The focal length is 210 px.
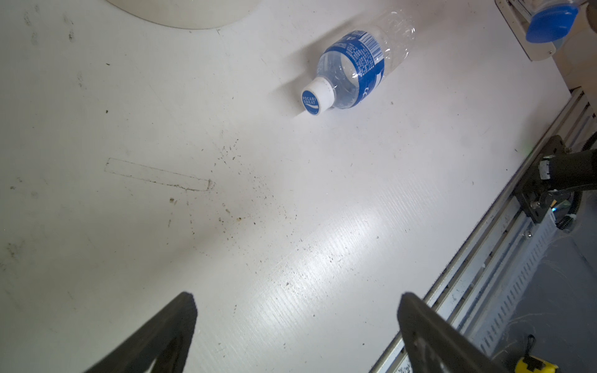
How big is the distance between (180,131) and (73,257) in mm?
128

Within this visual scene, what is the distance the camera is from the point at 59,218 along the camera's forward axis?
0.17 meters

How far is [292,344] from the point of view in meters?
0.21

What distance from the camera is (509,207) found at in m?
0.35

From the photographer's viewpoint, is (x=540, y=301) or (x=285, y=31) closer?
(x=285, y=31)

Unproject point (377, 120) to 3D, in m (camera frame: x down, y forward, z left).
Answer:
(-0.084, 0.285, -0.109)

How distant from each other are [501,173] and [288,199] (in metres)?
0.39

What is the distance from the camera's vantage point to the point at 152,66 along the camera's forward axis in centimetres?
20.2

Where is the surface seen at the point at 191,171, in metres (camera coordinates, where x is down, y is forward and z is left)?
(-0.014, 0.202, 0.103)

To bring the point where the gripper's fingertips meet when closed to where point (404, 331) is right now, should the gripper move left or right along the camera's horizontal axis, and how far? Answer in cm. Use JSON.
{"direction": "right", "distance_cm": 4.7}

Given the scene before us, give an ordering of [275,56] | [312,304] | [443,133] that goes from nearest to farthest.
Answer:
1. [312,304]
2. [275,56]
3. [443,133]

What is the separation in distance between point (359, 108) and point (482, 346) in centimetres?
35.4

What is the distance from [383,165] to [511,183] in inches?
10.81

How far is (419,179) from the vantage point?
0.975 ft

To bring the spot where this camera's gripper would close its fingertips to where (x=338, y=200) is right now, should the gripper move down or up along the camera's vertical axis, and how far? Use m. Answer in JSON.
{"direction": "up", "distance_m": 0.035}

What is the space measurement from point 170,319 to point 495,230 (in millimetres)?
449

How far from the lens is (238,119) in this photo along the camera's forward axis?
0.22 m

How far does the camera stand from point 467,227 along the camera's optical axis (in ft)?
1.04

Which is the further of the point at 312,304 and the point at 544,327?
the point at 544,327

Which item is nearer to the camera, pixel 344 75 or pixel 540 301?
pixel 344 75

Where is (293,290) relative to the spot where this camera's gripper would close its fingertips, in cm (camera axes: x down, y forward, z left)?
(5.2, 12.6, 0.4)

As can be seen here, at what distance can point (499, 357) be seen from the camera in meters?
0.30

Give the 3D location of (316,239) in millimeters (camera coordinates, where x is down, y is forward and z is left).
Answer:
(56, 235, -21)

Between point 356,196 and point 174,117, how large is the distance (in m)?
0.21

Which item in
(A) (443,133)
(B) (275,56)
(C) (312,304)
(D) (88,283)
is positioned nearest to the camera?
(D) (88,283)

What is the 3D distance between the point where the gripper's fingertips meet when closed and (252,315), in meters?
0.14

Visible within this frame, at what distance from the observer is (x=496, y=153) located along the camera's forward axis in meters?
0.36
